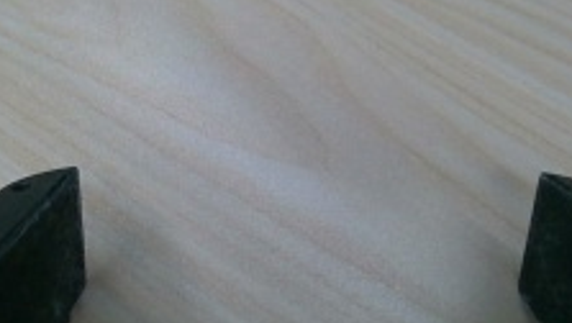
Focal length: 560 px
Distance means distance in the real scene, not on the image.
[INFO] Euclidean distance point [480, 162] to point [8, 73]: 10 cm
[INFO] estimated depth of point [557, 293]: 8 cm
[INFO] point [16, 75] camera depth: 12 cm
[INFO] camera depth of point [8, 73]: 12 cm
[INFO] Euclidean point [298, 132]–point [50, 255]: 6 cm
[INFO] point [298, 132] distance from lens: 12 cm
[INFO] sensor-to-point [129, 237] distance: 10 cm
[INFO] point [480, 162] or point [50, 255] farther away: Point [480, 162]
